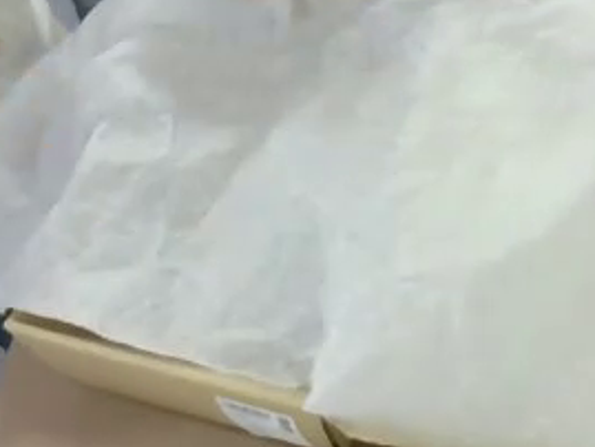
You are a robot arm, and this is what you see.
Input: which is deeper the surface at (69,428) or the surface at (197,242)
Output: Of the surface at (69,428) and the surface at (197,242), the one sitting further away is the surface at (69,428).
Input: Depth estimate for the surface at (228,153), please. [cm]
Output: The picture puts the surface at (228,153) at a depth of 52.3 centimetres.
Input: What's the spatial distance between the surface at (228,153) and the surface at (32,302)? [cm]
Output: Measured point to point, the surface at (228,153) and the surface at (32,302) are 16.1 centimetres apart.
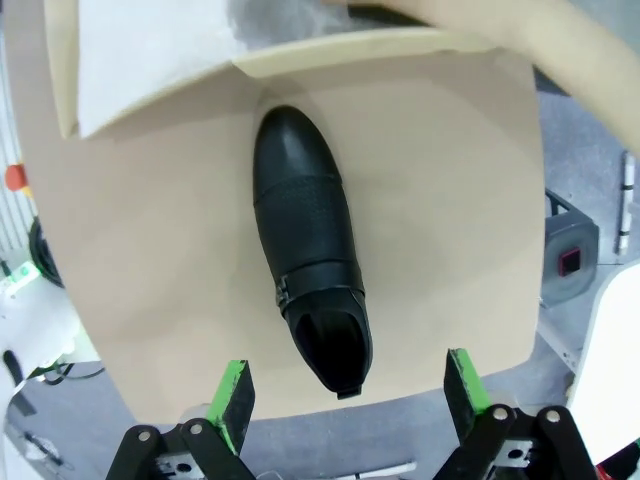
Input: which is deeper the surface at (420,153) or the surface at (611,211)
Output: Of the surface at (420,153) and the surface at (611,211), the one sitting further away is the surface at (611,211).
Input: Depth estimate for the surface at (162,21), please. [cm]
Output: The picture puts the surface at (162,21) at a depth of 20.2 centimetres.
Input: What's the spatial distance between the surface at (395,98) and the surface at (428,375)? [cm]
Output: Measured point to point, the surface at (395,98) and the surface at (428,375) are 31.5 centimetres apart.
